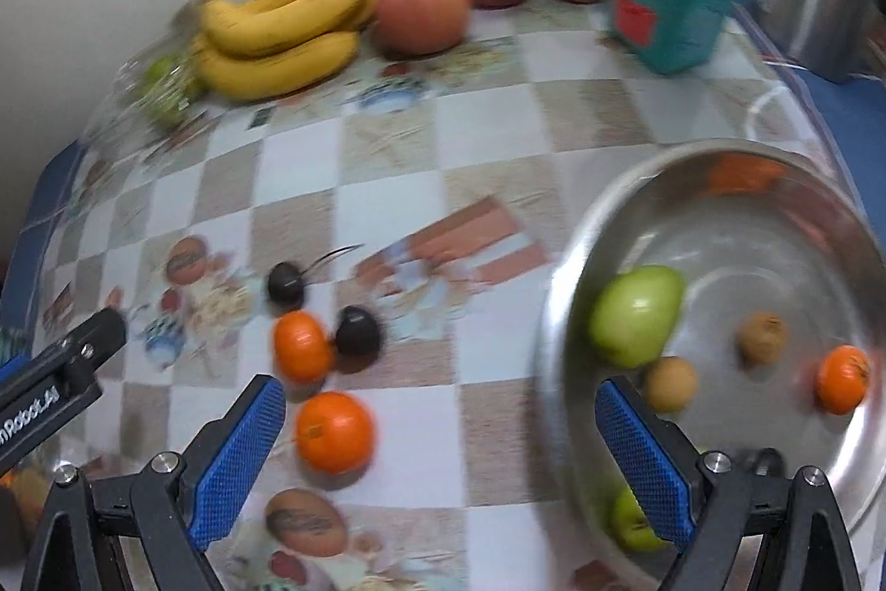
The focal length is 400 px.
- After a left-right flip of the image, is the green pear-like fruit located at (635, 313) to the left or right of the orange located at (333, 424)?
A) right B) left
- B) left
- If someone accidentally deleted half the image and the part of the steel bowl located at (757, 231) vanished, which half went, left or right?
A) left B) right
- B) right
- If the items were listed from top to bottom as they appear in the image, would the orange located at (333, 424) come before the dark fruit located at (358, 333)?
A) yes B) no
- B) no
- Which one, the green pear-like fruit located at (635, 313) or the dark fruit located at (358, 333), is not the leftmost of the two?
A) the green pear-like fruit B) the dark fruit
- A) the green pear-like fruit
